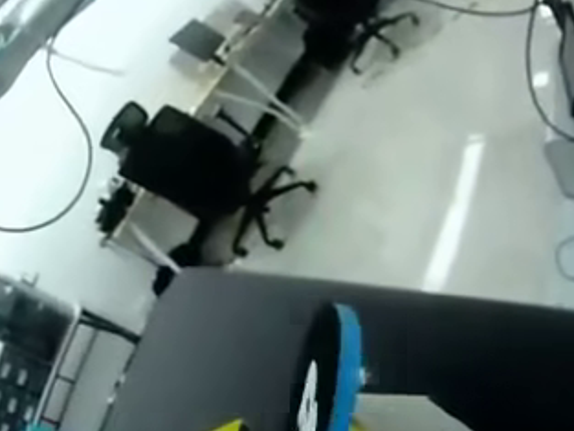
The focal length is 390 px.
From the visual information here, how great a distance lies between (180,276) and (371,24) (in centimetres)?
256.0

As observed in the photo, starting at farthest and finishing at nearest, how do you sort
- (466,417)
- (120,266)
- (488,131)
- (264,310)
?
(120,266) → (488,131) → (264,310) → (466,417)

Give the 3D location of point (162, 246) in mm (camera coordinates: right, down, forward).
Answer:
(-948, 220, 2840)

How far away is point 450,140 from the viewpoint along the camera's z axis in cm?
153.5

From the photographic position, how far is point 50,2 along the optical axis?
411 millimetres

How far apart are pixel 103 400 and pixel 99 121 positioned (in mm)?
2182

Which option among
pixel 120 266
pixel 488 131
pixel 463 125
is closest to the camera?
pixel 488 131

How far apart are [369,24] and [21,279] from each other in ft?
10.257

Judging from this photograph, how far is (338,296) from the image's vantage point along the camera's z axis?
33.5cm

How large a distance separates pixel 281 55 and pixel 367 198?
2.281 meters

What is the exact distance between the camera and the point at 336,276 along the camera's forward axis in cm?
161.8

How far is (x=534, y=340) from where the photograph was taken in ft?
0.582

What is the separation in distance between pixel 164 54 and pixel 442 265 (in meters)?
2.799

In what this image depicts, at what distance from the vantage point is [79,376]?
98.20 inches

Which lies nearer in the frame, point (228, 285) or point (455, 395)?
point (455, 395)

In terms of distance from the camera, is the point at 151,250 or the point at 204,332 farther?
the point at 151,250

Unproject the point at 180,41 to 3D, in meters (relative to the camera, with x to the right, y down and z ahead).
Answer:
(-0.812, -1.378, 2.728)

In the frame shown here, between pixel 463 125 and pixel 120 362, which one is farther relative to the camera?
pixel 120 362

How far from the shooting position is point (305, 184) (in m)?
2.178

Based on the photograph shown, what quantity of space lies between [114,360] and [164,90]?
2.190m

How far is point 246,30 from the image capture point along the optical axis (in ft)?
9.902

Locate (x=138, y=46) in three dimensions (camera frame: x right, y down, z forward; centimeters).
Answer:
(-121.4, -144.3, 285.2)

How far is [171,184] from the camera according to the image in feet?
6.091
